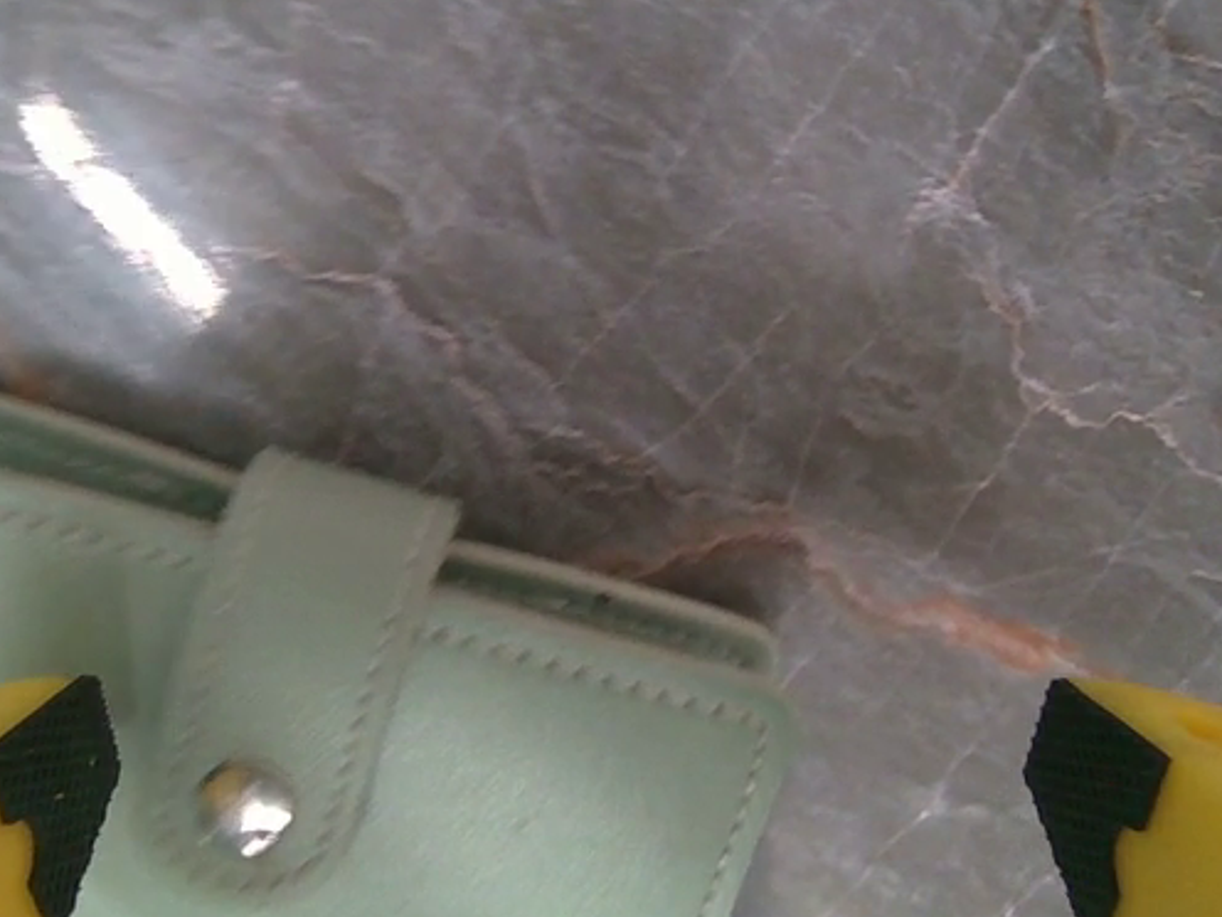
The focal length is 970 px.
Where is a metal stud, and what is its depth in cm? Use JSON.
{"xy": [247, 807], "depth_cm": 10.2}
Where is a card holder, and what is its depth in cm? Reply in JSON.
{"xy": [533, 762], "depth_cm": 10.4}
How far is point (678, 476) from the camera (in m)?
0.11
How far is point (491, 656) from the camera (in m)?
0.10
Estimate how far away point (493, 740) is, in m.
0.10
